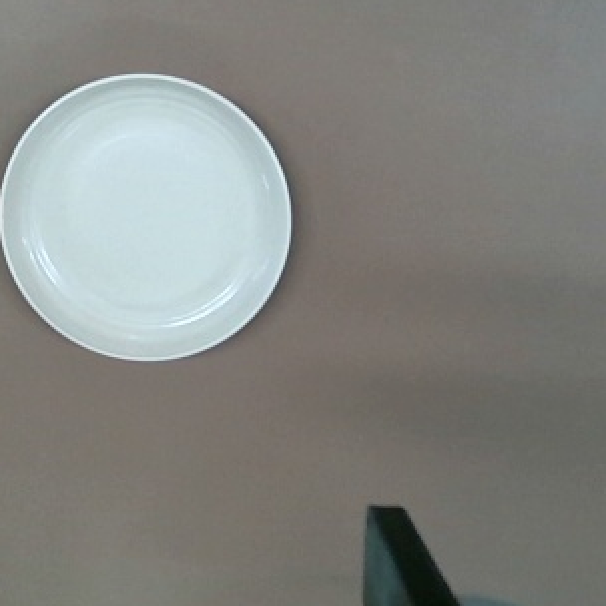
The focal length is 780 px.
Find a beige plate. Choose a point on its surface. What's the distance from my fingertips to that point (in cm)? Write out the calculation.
Where the fingertips would meet: pixel (144, 522), depth ≈ 16.4 cm
Beige plate: pixel (145, 217), depth ≈ 54.9 cm
Ahead = object depth − fingertip depth = 54.9 − 16.4 = 38.5 cm
Right of the fingertips ≈ -2.5 cm
Down from the fingertips ≈ -7.5 cm
Total distance = √(ahead² + right² + down²) = √(38.5² + (-2.5)² + (-7.5)²) = 39.3 cm
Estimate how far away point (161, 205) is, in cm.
54.7
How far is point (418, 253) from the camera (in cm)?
54.9
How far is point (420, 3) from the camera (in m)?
0.51
